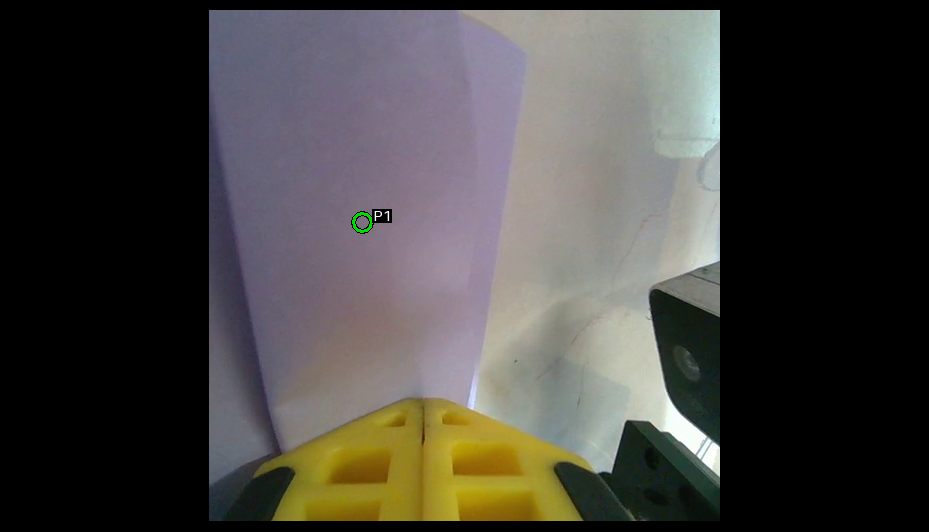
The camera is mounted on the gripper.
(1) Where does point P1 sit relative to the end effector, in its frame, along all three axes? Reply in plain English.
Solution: To bring the fingertips to point P1, the gripper must move 0.011 m to the left, 0.047 m up and 0.001 m back.
